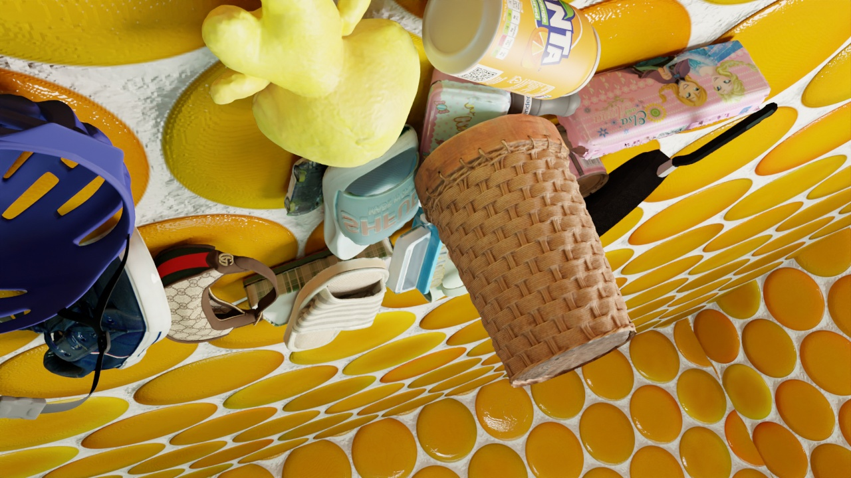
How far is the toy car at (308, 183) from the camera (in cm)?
61.7
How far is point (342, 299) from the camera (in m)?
0.809
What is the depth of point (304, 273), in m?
0.819
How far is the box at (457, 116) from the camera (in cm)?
62.1
